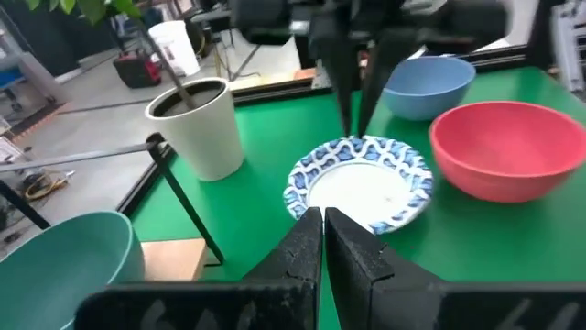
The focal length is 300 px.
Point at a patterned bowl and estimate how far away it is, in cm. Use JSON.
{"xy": [363, 175], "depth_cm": 42.2}
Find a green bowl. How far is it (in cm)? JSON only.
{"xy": [82, 256], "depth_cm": 32.1}
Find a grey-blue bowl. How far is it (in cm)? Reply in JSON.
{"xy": [430, 79], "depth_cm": 54.6}
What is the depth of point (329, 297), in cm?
30.6
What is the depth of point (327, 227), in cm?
9.2
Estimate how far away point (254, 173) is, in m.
0.50
